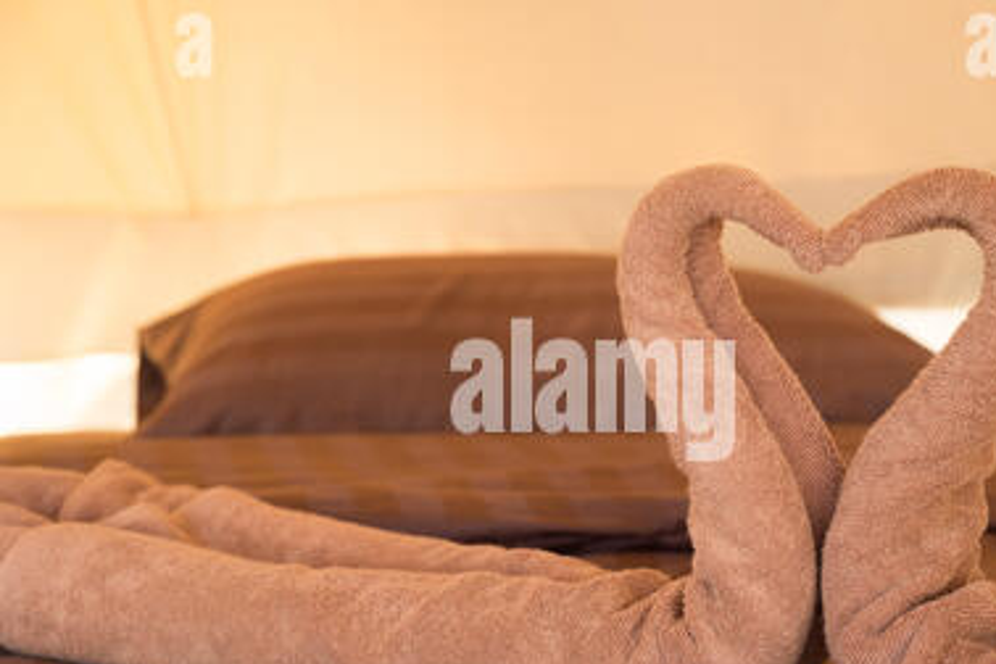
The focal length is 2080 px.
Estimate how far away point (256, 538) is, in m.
1.125
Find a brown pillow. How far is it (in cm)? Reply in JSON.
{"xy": [417, 328], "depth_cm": 174.9}
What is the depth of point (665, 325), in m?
0.975
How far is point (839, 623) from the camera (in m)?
0.950
